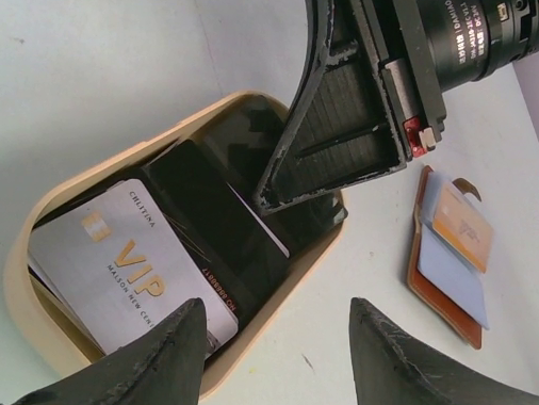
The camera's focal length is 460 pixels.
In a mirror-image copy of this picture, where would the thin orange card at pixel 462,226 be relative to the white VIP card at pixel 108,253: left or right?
left

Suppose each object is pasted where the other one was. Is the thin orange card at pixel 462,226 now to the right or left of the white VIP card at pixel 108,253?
left

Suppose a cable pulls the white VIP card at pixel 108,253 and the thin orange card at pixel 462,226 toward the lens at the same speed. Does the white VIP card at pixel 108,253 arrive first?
yes

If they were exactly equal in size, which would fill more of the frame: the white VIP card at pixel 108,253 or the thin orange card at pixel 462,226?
the white VIP card

